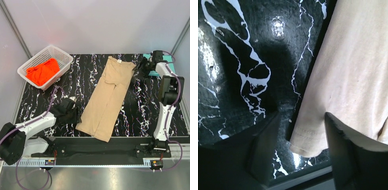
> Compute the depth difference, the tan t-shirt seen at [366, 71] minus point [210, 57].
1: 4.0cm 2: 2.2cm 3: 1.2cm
1
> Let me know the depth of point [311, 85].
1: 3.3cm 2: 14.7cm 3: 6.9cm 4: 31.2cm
2
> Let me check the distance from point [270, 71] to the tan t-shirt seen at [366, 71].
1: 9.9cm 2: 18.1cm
1
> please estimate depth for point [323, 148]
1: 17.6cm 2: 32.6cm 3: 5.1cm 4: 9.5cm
1
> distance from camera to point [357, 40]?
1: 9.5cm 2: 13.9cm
2
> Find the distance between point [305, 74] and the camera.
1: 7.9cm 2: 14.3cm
2
